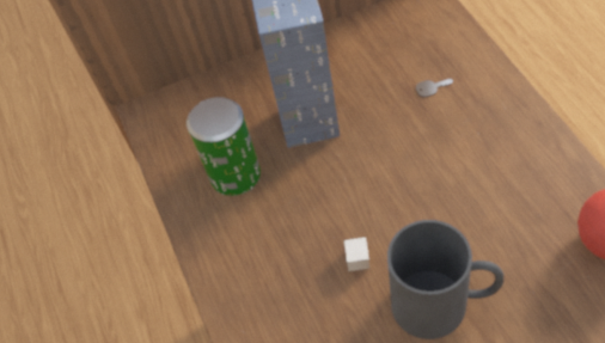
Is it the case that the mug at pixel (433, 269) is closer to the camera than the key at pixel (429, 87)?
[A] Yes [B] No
A
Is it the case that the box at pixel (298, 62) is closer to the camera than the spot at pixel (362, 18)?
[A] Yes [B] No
A
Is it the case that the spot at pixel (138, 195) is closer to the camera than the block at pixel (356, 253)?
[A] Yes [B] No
B
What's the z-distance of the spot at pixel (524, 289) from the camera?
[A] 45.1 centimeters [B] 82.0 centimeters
B
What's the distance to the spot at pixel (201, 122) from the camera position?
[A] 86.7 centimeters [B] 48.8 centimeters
A
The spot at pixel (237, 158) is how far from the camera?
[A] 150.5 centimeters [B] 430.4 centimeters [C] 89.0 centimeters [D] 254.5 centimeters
C
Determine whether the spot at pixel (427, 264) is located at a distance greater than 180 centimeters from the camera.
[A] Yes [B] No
B
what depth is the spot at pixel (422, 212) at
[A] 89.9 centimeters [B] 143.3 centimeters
A
